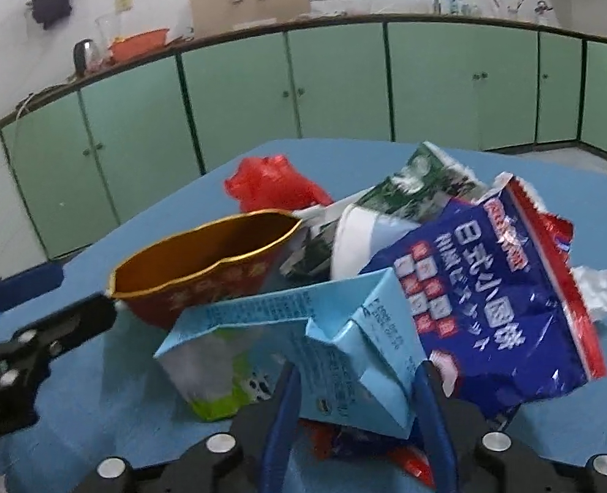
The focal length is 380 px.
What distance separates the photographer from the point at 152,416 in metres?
0.182

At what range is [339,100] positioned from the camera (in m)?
1.547

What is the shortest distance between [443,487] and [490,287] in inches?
3.53

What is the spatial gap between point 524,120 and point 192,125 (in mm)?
1710

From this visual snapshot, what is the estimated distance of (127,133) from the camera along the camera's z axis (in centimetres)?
142.0

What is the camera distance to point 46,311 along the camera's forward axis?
0.296m

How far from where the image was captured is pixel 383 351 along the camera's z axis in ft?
0.359

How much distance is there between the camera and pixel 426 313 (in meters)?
0.149

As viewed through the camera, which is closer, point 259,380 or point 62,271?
point 259,380

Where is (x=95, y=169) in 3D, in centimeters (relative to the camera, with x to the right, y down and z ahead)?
(-92.0, -34.6, 145.5)

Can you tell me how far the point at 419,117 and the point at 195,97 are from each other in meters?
1.007

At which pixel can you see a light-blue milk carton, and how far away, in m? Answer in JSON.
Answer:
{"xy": [296, 347], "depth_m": 0.126}

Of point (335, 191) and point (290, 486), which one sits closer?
point (290, 486)

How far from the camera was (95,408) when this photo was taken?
7.50 inches

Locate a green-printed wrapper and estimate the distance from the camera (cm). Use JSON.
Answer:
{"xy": [418, 176], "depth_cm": 20.9}

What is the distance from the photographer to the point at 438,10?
5.867ft

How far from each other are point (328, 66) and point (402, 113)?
1.360 ft

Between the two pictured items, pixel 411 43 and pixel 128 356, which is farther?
pixel 411 43

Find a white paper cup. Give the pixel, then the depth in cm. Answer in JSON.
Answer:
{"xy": [357, 243], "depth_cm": 19.5}

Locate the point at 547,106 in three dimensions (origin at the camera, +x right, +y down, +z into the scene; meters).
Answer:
(1.381, -0.857, 1.752)
